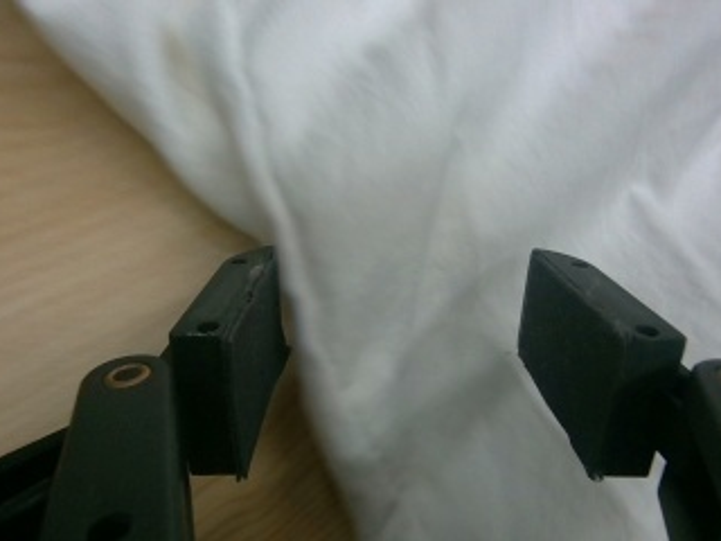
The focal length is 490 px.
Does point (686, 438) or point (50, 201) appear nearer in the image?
point (686, 438)

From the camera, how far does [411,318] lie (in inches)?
5.92

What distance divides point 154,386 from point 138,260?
0.074m

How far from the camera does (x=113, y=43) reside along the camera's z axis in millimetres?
114

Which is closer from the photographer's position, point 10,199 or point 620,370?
point 620,370

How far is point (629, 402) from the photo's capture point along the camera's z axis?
7.3cm

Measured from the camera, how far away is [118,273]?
127 millimetres

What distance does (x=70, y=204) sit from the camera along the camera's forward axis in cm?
13.1

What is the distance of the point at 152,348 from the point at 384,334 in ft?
0.207

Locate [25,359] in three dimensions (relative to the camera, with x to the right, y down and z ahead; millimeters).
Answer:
(-80, 21, 116)

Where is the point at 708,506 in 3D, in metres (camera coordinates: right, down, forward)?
(0.044, 0.030, 0.062)

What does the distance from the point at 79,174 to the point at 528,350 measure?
0.124 meters

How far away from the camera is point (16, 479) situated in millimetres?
60

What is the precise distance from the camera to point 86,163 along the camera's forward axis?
13.5 cm

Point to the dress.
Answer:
(499, 136)

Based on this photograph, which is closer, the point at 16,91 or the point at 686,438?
the point at 686,438

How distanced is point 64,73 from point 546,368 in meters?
0.154

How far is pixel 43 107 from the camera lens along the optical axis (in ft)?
0.454
